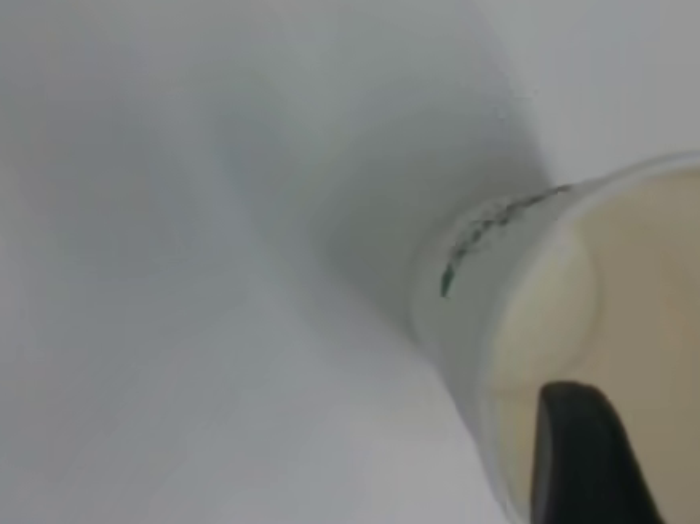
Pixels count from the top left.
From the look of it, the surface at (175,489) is 31.6 cm from the camera.
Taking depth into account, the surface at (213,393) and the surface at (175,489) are 3.3 cm apart.
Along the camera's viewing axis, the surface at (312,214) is 31.2 cm out.
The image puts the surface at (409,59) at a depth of 31.1 cm.
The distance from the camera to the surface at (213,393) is 31.5 cm.
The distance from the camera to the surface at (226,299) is 31.1 cm.
